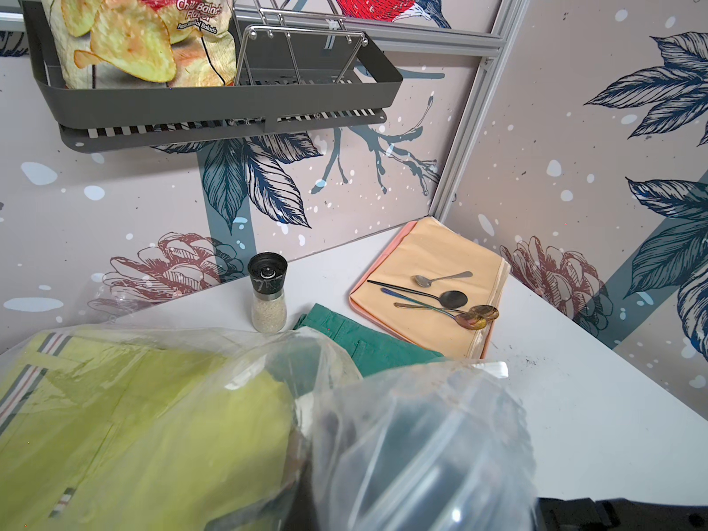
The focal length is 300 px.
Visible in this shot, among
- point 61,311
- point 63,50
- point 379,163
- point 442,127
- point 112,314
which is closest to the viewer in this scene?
point 63,50

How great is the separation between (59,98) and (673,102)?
0.830m

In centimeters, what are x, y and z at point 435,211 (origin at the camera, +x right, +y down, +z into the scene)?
(25.4, -16.1, 96.7)

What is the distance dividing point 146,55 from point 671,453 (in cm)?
84.7

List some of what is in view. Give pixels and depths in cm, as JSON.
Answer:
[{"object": "grinder", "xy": [268, 294], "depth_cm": 47.6}, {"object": "peach cloth", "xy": [437, 248], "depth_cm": 79.1}]

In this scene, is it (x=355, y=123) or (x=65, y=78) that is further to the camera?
(x=355, y=123)

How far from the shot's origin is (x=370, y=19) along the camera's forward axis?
51.3cm

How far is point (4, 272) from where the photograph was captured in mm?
393

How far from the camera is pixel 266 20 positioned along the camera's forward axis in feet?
1.232

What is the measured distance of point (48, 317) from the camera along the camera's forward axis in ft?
1.495

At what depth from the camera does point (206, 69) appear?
30.5 centimetres

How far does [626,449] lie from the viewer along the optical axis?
0.494 m

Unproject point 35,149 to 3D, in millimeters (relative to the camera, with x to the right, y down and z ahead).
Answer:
(-411, -140, 349)

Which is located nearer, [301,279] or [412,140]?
[301,279]

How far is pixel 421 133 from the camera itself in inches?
30.64

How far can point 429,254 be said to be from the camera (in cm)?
76.7

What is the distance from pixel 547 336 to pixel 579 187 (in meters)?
0.300

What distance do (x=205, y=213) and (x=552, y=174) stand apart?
2.425 ft
